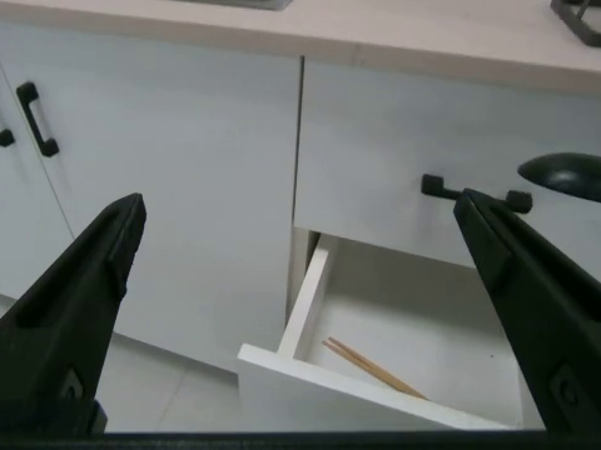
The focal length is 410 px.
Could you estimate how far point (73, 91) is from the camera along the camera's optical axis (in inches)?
19.01

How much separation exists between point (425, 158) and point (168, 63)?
286 mm

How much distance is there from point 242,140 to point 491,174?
264 mm

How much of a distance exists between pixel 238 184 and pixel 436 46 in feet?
0.862

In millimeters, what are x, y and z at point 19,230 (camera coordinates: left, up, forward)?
(497, -10, 690)

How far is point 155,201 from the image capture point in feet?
1.843

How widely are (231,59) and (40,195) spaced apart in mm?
414

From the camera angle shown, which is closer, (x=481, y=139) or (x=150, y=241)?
(x=481, y=139)

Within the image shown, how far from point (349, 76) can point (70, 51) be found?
315 mm

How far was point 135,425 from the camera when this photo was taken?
2.521 ft

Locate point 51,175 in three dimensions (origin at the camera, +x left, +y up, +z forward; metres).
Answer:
(0.369, 0.073, 0.585)

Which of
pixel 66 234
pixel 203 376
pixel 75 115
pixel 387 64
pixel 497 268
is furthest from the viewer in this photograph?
pixel 203 376

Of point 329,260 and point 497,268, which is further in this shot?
point 329,260

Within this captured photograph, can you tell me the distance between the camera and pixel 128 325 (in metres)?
0.791

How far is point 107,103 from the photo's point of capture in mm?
481

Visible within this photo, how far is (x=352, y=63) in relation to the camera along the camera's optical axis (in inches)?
14.61

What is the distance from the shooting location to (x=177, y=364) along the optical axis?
2.773 feet

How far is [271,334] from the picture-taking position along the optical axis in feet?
2.242

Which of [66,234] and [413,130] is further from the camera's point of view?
[66,234]

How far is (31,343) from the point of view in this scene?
71 mm

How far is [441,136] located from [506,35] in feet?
0.360

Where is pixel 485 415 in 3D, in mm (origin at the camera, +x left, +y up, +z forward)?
(-244, -255, 560)

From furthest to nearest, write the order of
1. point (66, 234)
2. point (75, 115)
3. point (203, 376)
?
point (203, 376) → point (66, 234) → point (75, 115)
